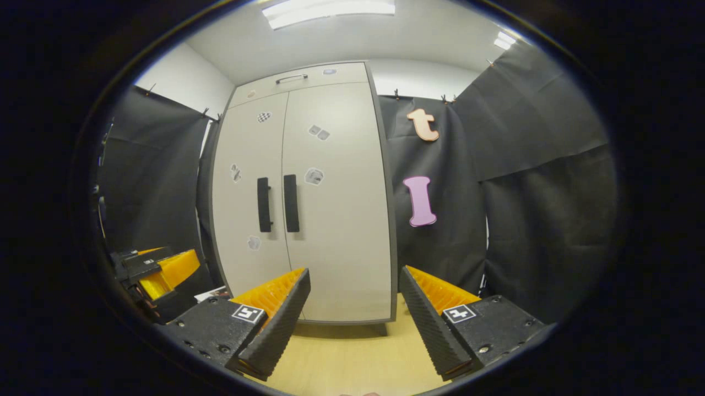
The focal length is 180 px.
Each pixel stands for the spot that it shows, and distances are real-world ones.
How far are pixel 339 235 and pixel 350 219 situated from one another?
52 millimetres

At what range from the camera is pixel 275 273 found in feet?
1.318

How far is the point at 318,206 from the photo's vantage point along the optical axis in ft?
1.349

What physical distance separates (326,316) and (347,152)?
1.661 feet

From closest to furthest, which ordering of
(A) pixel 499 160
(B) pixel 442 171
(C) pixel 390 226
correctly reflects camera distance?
(C) pixel 390 226 → (A) pixel 499 160 → (B) pixel 442 171

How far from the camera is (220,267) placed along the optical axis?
15.84 inches

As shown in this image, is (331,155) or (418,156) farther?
(418,156)

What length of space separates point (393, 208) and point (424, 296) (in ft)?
1.030

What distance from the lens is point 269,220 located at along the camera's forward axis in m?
0.396

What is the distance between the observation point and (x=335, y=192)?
41.2 centimetres

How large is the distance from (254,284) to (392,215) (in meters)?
0.444

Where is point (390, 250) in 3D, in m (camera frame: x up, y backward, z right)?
(-0.130, -0.398, 0.087)

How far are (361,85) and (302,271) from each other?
0.564 metres

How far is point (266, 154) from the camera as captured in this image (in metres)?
0.423

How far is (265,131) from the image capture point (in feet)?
1.403

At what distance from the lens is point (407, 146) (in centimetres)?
105.5

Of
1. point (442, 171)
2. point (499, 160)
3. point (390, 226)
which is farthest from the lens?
point (442, 171)

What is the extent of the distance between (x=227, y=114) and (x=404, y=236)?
43.73 inches

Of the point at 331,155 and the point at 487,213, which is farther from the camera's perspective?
the point at 487,213

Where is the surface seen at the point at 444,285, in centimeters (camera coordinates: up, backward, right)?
(-7.0, -10.4, 6.7)

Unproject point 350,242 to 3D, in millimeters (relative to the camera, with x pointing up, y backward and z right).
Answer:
(-108, -403, -7)

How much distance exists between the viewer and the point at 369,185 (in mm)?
409

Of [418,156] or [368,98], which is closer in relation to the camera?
[368,98]
